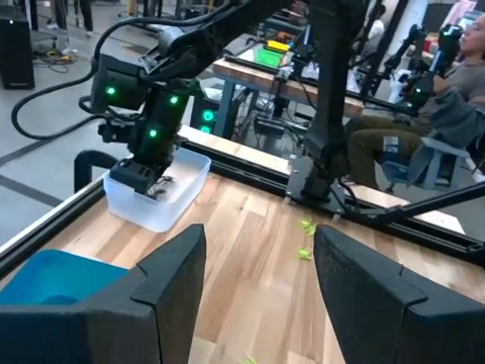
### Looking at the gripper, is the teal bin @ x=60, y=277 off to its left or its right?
Left!

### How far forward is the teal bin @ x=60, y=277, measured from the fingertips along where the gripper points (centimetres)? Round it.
About 23 centimetres.

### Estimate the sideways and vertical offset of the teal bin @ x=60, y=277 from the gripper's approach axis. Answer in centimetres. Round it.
Left: 22 centimetres / down: 18 centimetres.

